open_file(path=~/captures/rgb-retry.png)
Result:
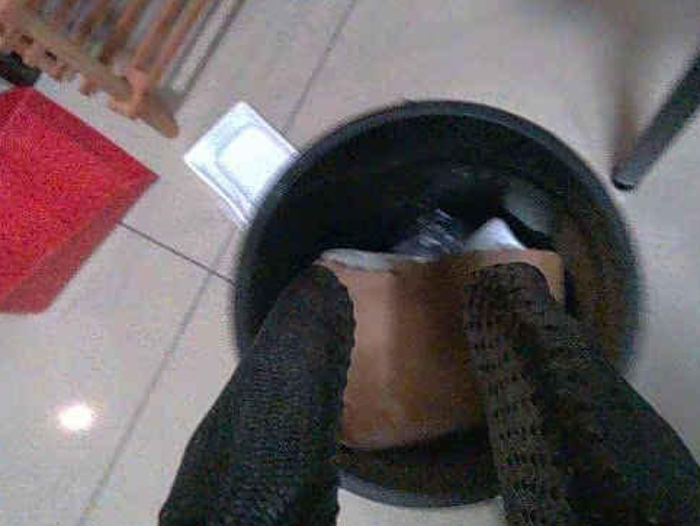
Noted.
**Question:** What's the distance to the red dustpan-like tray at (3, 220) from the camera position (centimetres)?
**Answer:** ~77.5cm

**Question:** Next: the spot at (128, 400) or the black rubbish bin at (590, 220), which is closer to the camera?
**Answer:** The black rubbish bin at (590, 220)

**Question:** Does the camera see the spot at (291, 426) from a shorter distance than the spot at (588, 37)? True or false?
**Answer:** True

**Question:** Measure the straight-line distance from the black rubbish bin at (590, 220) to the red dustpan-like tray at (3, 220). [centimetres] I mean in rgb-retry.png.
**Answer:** ~72.4cm

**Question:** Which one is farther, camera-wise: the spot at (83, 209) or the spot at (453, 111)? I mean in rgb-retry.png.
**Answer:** The spot at (83, 209)

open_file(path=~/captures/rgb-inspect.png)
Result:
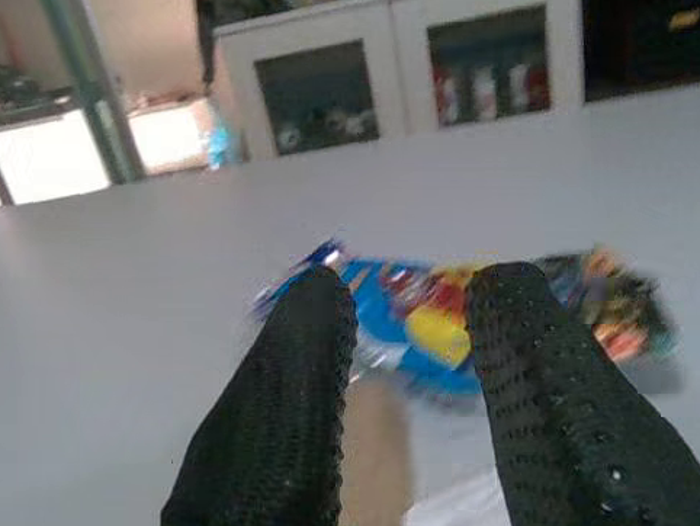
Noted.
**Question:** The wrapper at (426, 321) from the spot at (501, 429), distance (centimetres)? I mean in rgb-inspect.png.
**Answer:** ~21.0cm

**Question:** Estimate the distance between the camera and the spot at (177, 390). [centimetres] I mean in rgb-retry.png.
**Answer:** ~65.8cm

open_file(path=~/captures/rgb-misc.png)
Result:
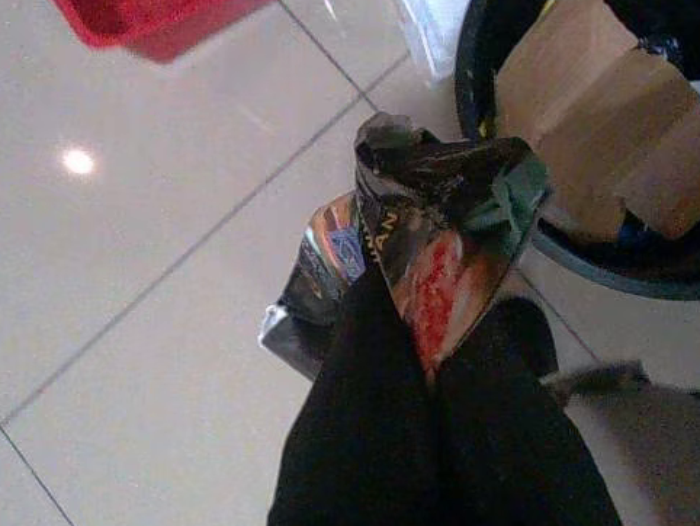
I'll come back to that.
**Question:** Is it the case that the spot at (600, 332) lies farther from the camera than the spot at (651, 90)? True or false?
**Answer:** True

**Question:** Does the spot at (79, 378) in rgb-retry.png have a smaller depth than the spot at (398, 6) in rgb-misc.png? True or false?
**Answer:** False

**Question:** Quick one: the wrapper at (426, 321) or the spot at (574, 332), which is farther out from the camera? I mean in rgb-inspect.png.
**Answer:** The wrapper at (426, 321)

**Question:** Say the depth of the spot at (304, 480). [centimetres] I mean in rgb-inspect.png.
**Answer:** ~6.2cm

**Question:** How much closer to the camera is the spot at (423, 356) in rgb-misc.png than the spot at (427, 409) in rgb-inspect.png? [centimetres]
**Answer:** 19.0cm

